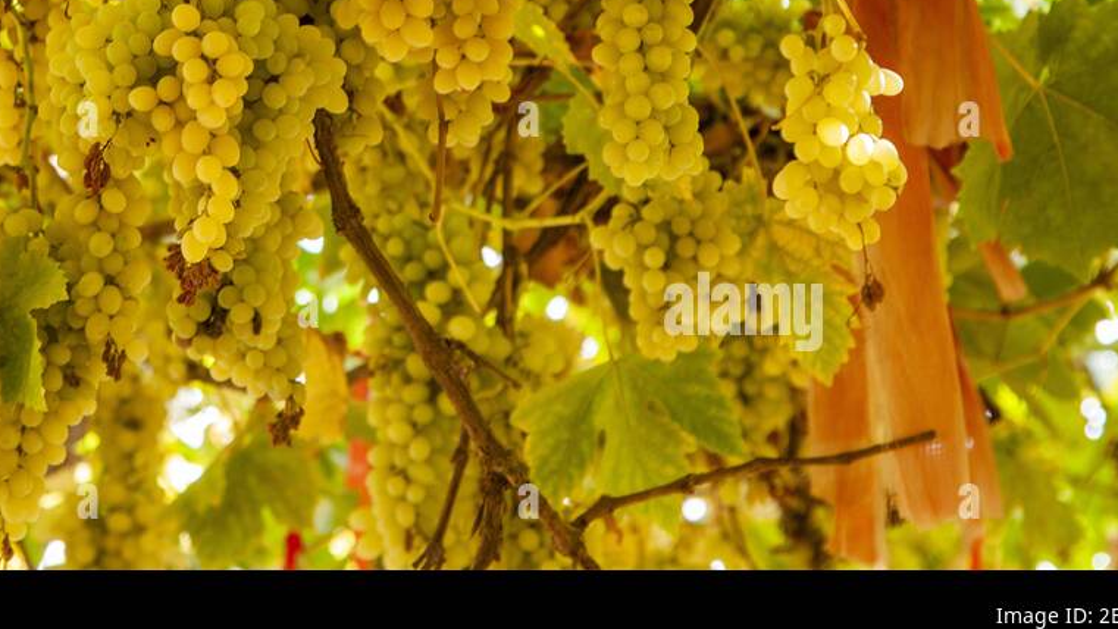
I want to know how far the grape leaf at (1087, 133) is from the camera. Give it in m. 1.55
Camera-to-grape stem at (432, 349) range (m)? 1.30
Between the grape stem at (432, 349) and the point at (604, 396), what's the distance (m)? 0.24
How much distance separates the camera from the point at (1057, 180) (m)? 1.54
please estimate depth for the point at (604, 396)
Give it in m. 1.50
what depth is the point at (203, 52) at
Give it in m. 1.08
